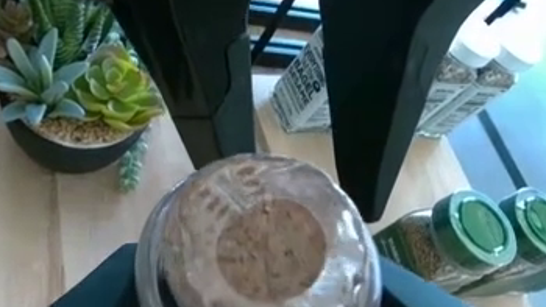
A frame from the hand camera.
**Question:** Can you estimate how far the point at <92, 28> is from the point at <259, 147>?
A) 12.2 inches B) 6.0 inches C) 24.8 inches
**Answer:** B

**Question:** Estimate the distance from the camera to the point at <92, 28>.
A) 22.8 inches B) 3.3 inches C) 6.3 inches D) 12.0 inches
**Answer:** D

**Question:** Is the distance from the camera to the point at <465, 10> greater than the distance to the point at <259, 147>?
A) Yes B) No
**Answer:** B

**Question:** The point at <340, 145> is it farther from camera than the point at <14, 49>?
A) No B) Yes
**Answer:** A

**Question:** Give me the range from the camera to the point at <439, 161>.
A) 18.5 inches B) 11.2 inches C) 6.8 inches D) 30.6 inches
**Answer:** A

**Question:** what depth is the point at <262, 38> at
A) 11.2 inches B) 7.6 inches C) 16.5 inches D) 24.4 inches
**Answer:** C

